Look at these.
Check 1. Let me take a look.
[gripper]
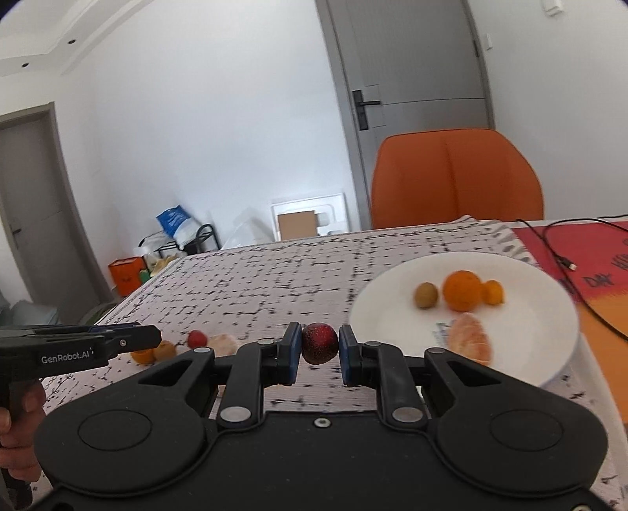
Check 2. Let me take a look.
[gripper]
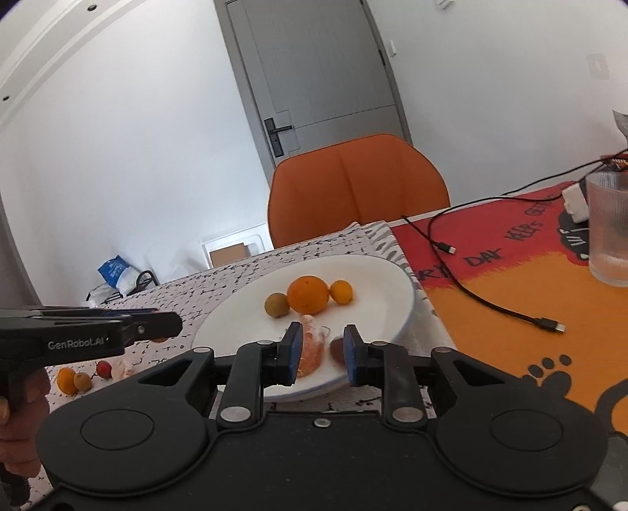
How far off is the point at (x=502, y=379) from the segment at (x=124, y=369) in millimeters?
~353mm
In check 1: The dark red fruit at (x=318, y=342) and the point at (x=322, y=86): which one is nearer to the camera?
The dark red fruit at (x=318, y=342)
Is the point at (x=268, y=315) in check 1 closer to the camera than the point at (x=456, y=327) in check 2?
No
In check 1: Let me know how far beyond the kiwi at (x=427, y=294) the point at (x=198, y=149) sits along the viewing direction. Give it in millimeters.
~1485mm
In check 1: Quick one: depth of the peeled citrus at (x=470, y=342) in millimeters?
~205mm
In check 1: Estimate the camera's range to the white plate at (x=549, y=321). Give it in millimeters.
~194mm
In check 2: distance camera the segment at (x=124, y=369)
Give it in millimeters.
~263mm
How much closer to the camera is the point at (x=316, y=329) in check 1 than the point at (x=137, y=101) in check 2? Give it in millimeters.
1294mm
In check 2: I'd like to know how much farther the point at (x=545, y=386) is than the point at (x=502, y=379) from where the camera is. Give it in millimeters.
~76mm
